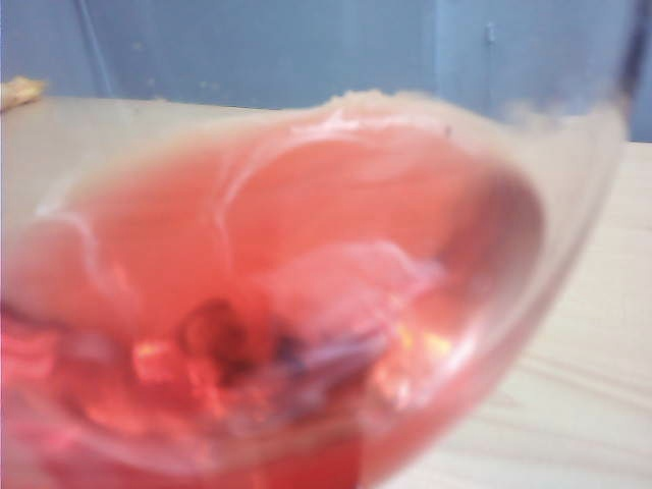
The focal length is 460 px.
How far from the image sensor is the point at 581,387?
208mm

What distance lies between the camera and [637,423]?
19.0 centimetres

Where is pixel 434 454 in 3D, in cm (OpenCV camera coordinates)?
(4.1, 8.4, 18.6)

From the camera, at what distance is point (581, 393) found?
0.20 meters

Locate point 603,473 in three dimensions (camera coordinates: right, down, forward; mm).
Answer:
(101, 86, 172)

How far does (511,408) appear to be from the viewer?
201 mm

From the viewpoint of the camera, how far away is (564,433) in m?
0.19

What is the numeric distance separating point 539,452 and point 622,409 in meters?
0.05

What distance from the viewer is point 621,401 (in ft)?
0.65

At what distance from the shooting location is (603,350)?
22.6 cm

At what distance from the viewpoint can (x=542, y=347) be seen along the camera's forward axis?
231 millimetres

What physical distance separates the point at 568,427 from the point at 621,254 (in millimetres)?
154

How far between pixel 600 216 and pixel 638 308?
0.11 metres

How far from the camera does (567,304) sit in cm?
25.9

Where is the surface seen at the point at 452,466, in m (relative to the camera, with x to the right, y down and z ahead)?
(0.047, 0.086, 0.180)
